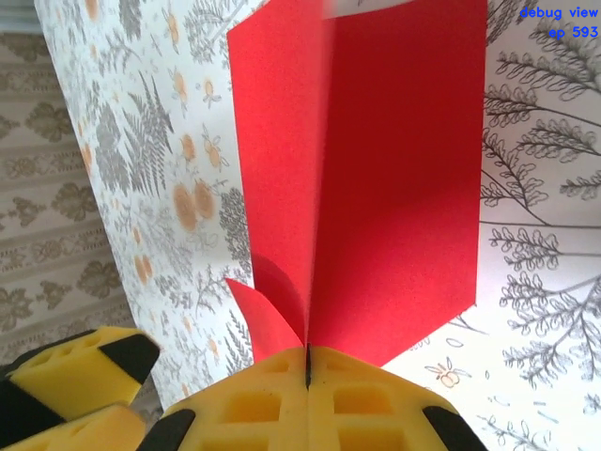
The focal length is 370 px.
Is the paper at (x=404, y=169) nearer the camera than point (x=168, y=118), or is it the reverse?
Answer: paper at (x=404, y=169)
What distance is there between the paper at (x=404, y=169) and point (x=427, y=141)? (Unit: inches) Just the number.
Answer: 0.4
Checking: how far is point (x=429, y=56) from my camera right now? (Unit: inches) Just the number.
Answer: 4.2
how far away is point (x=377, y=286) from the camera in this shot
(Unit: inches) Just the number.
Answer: 5.0
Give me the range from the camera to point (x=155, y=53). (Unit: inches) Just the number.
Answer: 10.7
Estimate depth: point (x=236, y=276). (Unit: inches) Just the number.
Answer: 10.4
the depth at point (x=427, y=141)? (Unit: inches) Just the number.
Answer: 4.4
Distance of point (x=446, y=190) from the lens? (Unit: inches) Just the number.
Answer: 4.6
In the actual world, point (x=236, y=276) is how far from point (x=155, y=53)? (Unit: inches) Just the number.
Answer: 6.9
